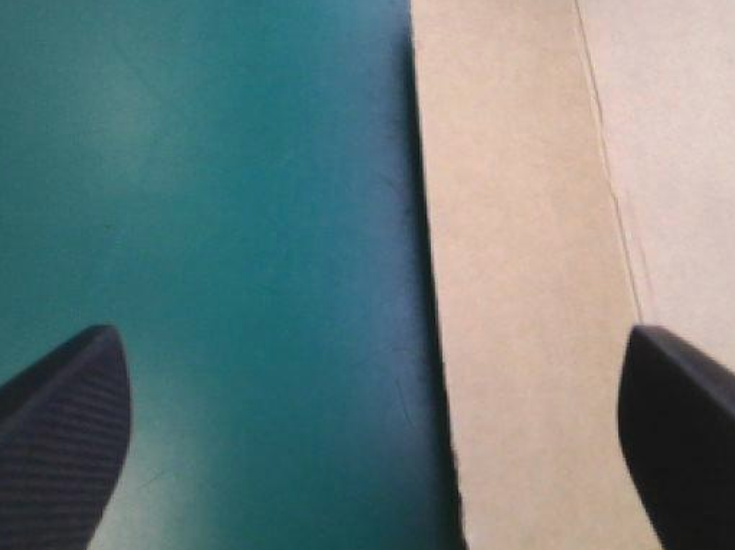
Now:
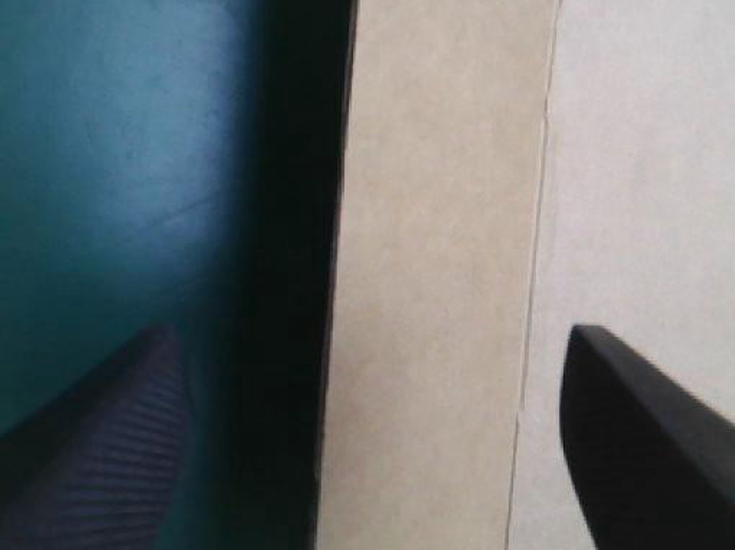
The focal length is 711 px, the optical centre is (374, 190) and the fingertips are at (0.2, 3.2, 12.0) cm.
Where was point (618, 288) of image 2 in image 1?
[724, 304]
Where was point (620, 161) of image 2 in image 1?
[690, 211]
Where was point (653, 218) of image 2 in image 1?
out of view
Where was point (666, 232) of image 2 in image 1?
out of view
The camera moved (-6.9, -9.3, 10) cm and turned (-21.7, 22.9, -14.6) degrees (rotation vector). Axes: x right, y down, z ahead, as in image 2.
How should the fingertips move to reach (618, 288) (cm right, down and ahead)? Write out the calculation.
Match in image 1: (724, 304)
Lens distortion: small
Without the rotation = (724, 304) rotated by (21.7, -22.9, 14.6) degrees = (412, 75)
Disparity in y = 75 - 288 = -213 px
Pixels from centre = 75 - 190 = -115 px
Depth = (focal length * move down - pixels from centre * move ahead) / disparity = (711 * (-9.3) - (-115) * 10) / (-213) = (-6612.3 - (-1150)) / (-213) = -5462.3 / (-213) = 25.6 cm
Right of the camera = (x - centre x) * depth / focal length = (618 - 374) * 25.6 / 711 = 8.8 cm
Down from the camera = (y - centre y) * depth / focal length = (288 - 190) * 25.6 / 711 = 3.5 cm
From the fingertips = (right, down, depth) - fingertips = (8.8, 3.5, 25.6) - (0.2, 3.2, 12.0) = (8.6, 0.3, 13.6) cm
Between the fingers? no
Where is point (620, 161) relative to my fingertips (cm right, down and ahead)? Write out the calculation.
Match in image 1: (690, 211)
Lens distortion: small
Without the rotation = (690, 211) rotated by (21.7, -22.9, 14.6) degrees = (413, -17)
Disparity in x = 413 - 620 = -207 px
Pixels from centre = 413 - 374 = 39 px
Depth = (focal length * move right - pixels from centre * move ahead) / disparity = (711 * (-6.9) - 39 * 10) / (-207) = (-4905.9 - 390) / (-207) = -5295.9 / (-207) = 25.6 cm
Right of the camera = (x - centre x) * depth / focal length = (620 - 374) * 25.6 / 711 = 8.9 cm
Down from the camera = (y - centre y) * depth / focal length = (161 - 190) * 25.6 / 711 = -1.0 cm
From the fingertips = (right, down, depth) - fingertips = (8.9, -1.0, 25.6) - (0.2, 3.2, 12.0) = (8.7, -4.2, 13.6) cm
Between the fingers? no
